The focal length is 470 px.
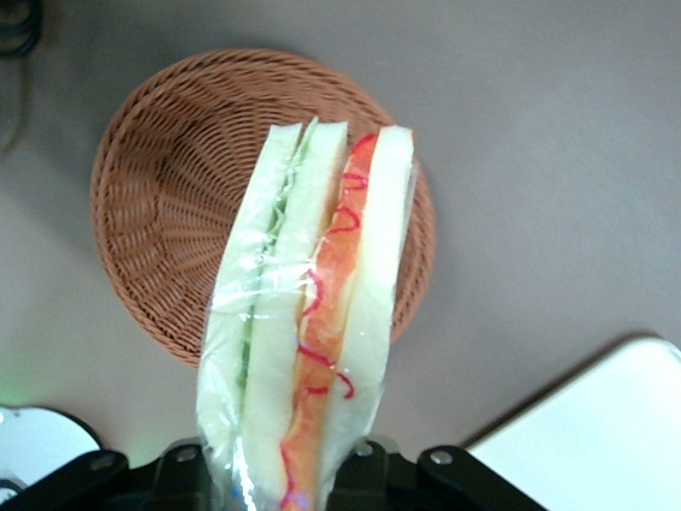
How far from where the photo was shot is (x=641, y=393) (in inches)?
17.36

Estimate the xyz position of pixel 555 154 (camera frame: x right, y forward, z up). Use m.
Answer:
(0.180, 0.386, 0.084)

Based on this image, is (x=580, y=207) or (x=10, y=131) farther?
(x=10, y=131)

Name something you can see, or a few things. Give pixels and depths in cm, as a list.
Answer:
- tray (617, 445): 46.4 cm

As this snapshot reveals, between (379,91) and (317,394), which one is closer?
(317,394)

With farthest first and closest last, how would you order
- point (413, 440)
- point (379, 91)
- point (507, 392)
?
point (413, 440) > point (507, 392) > point (379, 91)

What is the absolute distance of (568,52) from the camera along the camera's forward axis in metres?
0.360

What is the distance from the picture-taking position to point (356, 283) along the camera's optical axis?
0.129 m

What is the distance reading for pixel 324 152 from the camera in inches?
6.10

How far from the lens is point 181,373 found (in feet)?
1.690

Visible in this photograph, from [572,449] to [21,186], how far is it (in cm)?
61.7

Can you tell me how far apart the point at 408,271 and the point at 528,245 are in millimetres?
121

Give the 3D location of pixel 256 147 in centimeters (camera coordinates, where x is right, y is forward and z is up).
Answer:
(-7.2, 40.7, 9.4)

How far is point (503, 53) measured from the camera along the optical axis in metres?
0.367

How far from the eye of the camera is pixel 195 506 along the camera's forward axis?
89mm

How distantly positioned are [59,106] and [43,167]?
0.210 ft

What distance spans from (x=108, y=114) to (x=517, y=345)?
1.445 feet

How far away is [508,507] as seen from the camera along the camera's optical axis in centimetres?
9.3
